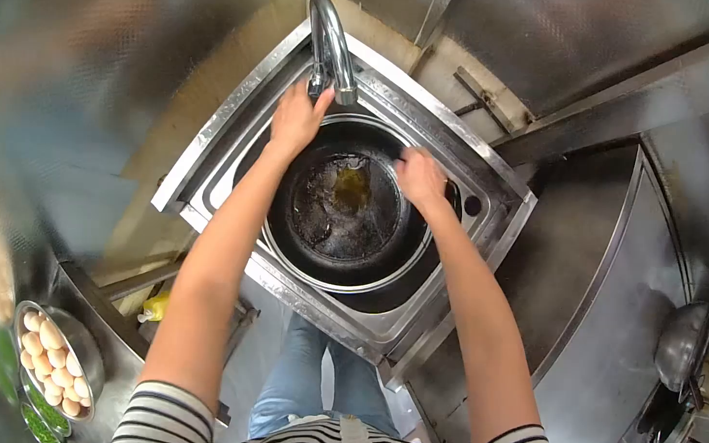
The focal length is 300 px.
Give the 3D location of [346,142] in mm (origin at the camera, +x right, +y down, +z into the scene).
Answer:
(-18, -179, 658)

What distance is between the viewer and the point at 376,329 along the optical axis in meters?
0.555

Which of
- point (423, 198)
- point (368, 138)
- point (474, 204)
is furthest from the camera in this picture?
point (368, 138)

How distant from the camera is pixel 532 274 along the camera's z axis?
51.7 centimetres

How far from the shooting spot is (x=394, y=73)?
46.3 cm

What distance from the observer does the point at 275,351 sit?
117.9 cm

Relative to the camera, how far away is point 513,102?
587 millimetres

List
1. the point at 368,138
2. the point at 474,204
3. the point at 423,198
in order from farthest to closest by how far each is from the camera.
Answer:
the point at 368,138 > the point at 474,204 > the point at 423,198

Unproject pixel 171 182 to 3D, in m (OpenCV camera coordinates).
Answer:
(-0.305, -0.065, 0.425)

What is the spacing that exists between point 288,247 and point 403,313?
0.929ft

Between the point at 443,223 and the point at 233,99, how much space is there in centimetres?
38.1

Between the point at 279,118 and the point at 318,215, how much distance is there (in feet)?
0.948

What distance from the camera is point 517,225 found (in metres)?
0.492

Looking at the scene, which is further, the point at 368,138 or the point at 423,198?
the point at 368,138

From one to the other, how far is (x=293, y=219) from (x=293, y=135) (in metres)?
0.294

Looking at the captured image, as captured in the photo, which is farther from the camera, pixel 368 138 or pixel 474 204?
pixel 368 138

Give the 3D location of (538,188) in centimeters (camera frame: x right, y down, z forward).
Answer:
(45.7, -7.9, 63.0)

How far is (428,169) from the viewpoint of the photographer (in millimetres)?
433

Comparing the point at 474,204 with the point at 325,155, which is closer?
the point at 474,204

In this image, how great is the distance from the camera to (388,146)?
0.645m

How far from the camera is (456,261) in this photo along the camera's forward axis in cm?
35.9

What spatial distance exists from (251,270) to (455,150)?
0.453 metres

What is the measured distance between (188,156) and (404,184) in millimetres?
351
